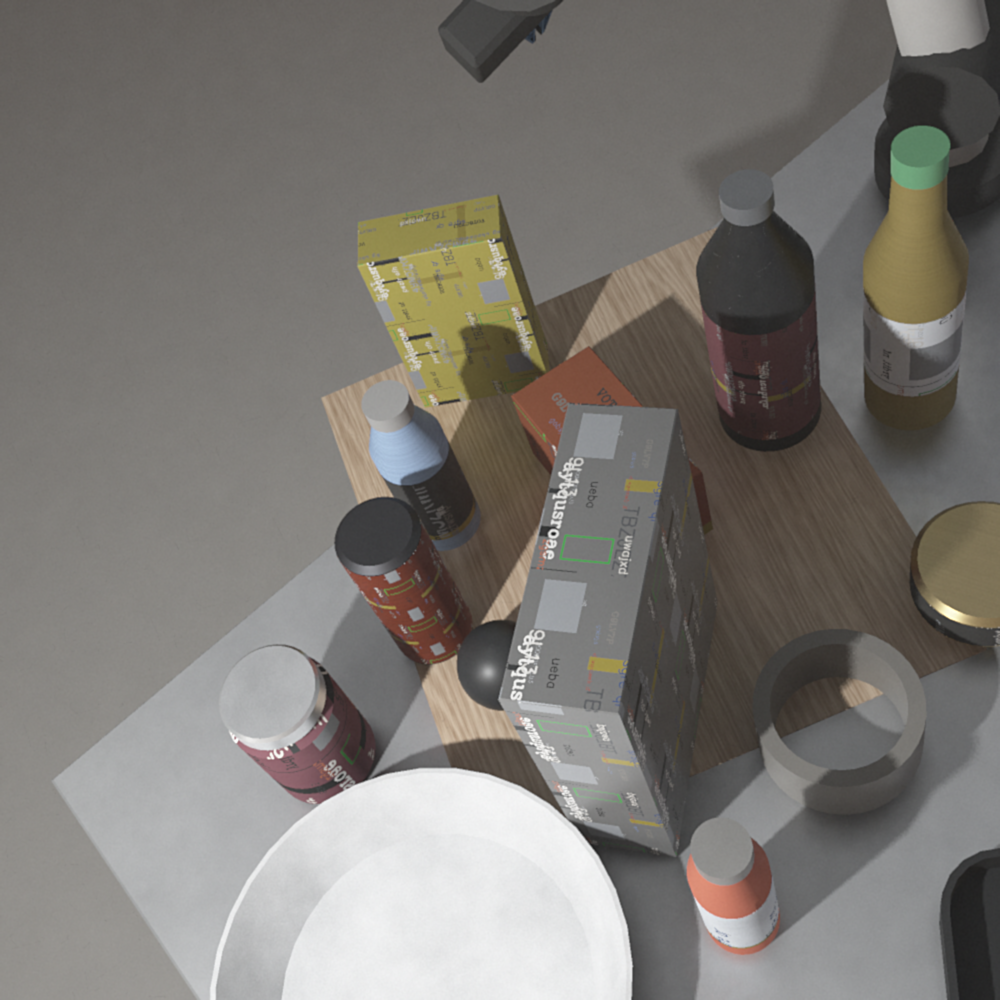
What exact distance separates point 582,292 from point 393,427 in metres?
0.262

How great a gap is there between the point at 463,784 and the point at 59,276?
71.18 inches

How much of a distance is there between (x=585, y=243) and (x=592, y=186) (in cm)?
11.8

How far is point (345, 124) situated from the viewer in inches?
94.71

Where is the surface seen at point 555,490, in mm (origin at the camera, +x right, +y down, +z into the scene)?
(28, -5, 688)

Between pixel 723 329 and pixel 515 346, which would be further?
pixel 515 346

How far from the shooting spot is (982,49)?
89.5cm

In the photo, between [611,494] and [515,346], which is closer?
[611,494]

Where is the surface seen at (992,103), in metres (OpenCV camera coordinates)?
(0.321, -0.259, 0.900)

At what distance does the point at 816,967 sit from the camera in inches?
29.82

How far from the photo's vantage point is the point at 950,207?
3.221ft

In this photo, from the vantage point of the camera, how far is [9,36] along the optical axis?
9.061ft

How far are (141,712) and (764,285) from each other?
49.9 cm

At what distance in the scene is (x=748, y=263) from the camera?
2.582ft

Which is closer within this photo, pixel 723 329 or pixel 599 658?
pixel 599 658

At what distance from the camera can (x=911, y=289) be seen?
0.796 meters

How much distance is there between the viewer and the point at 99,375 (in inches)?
87.86
